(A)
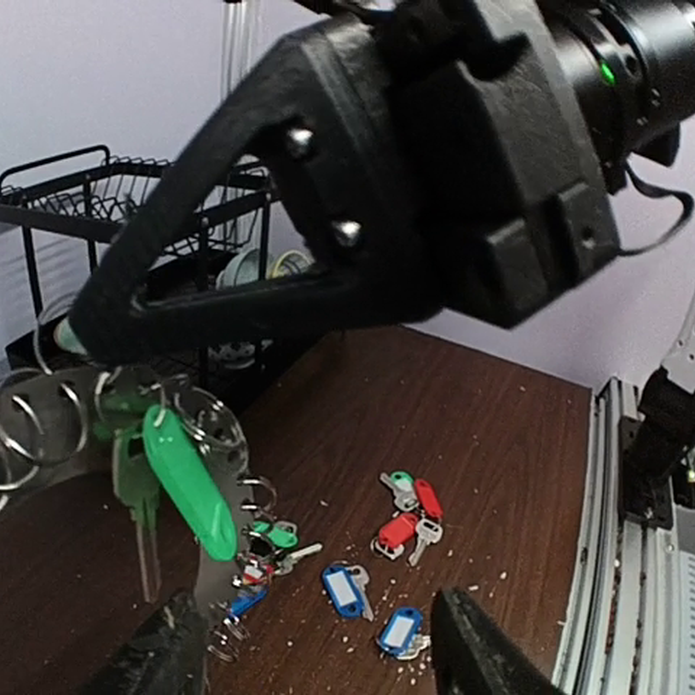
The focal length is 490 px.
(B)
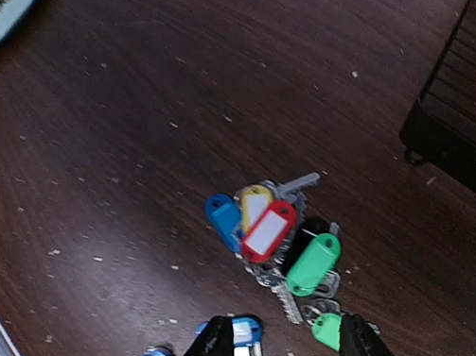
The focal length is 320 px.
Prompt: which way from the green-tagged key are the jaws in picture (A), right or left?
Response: Right

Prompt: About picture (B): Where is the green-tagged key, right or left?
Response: Right

